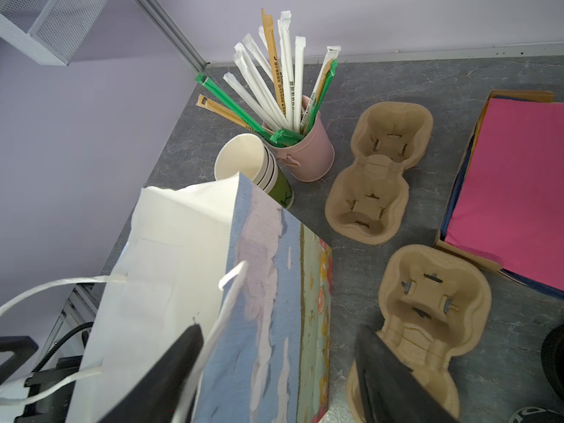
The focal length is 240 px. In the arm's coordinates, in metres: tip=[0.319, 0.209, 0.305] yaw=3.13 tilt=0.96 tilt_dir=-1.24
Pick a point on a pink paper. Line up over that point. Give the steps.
Pink paper: pixel (533, 210)
Where the gripper would land: (366, 321)
Error right in the picture ≈ 0.198 m
Error up in the picture ≈ 0.103 m
Picture right, in the arm's axes = (cos(yaw), sin(yaw)) = (cos(3.13), sin(3.13)) = (-1.000, 0.012)
Picture up, in the arm's axes = (-sin(yaw), cos(yaw)) = (-0.012, -1.000)
Move = error right × picture right + error up × picture up = 0.198 × (-1.000, 0.012) + 0.103 × (-0.012, -1.000) = (-0.199, -0.101) m
Goal = tip + move = (0.319, 0.209) + (-0.199, -0.101) = (0.120, 0.108) m
Length of the move = √((-0.199)² + (-0.101)²) = 0.223 m
Already lined up (within 0.02 m)? 0.223 ≥ 0.02, so no
